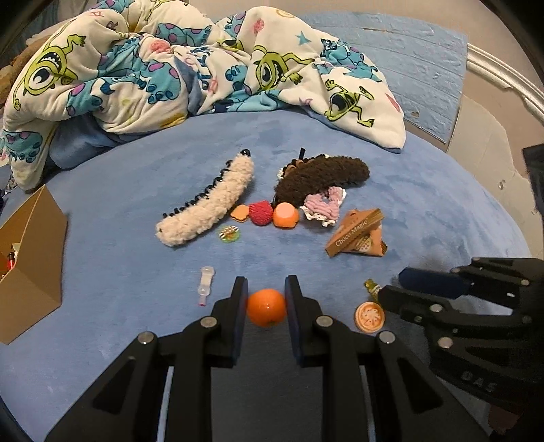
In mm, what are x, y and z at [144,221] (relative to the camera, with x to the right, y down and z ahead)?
(-145, -8, 219)

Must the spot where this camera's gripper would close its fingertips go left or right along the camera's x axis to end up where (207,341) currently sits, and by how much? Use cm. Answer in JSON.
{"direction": "left", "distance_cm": 2.3}

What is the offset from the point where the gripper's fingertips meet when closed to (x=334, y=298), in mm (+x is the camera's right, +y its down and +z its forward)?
(54, 21, 22)

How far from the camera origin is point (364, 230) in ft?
0.544

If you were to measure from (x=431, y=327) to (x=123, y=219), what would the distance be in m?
0.315

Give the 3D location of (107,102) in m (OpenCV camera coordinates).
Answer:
(-0.369, -0.290, 0.312)

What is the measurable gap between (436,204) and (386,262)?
149 mm

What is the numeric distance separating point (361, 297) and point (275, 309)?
81 mm

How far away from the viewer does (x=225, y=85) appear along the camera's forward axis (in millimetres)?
474

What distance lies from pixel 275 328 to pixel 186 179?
0.738ft

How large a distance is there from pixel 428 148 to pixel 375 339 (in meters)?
0.485

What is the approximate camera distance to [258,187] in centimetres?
25.0

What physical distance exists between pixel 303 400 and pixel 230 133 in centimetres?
41.7

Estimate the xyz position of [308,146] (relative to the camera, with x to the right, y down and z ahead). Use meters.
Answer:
(0.069, -0.134, 0.323)

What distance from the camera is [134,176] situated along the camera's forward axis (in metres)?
0.294

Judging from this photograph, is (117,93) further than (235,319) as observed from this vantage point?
Yes

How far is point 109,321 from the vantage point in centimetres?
13.6

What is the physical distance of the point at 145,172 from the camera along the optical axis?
299 millimetres

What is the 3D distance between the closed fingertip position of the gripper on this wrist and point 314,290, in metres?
0.050

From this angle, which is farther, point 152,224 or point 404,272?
point 152,224

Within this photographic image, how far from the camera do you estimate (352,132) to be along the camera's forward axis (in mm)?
346

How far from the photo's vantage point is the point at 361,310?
137 millimetres

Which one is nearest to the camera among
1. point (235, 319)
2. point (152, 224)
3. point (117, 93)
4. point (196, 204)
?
point (235, 319)

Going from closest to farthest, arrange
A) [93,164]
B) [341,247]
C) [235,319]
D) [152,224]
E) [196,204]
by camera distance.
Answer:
1. [235,319]
2. [341,247]
3. [196,204]
4. [152,224]
5. [93,164]

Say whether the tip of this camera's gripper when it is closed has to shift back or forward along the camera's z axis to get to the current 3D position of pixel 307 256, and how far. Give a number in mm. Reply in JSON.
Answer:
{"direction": "forward", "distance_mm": 51}

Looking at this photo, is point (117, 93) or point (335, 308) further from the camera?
point (117, 93)

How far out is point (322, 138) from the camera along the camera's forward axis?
0.343m
